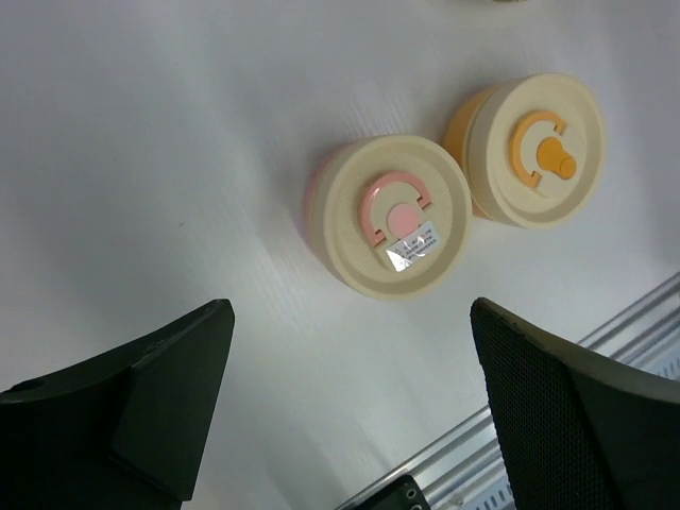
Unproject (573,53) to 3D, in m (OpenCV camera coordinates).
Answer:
(0.210, -0.186, 0.378)

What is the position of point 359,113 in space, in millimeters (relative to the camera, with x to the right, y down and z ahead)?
(11, -113, 328)

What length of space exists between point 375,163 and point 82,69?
0.201 meters

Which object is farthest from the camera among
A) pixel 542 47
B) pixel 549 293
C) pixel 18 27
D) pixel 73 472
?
pixel 549 293

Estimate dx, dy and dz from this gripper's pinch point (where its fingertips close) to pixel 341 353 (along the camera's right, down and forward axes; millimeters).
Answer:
(-4, 66, 215)

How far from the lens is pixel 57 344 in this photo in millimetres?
293

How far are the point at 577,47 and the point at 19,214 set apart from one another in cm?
47.1

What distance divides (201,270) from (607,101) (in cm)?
40.7

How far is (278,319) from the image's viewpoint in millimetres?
340

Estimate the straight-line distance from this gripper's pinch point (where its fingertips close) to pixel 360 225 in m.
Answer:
0.137

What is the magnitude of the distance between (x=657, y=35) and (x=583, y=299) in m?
0.269

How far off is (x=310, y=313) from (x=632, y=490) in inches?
11.49

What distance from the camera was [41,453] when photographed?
6.0 cm

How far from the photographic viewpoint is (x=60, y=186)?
0.902 feet

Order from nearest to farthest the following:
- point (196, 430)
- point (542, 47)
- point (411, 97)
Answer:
point (196, 430) → point (411, 97) → point (542, 47)

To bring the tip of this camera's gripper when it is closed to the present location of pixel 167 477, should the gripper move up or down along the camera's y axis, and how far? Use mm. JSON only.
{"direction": "down", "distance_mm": 34}

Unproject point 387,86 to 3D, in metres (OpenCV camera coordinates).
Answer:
(0.033, -0.135, 0.331)

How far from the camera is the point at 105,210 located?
11.27 inches

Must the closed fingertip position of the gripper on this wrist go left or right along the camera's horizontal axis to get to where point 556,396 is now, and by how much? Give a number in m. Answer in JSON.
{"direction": "right", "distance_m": 0.043}

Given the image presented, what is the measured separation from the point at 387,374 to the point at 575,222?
24.3 centimetres

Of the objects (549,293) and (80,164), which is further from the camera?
(549,293)

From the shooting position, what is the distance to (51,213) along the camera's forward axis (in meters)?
0.276

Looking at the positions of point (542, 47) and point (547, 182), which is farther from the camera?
point (542, 47)

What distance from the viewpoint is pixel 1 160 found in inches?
10.35

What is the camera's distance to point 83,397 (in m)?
0.069

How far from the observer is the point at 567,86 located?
307mm

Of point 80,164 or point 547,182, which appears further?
point 547,182
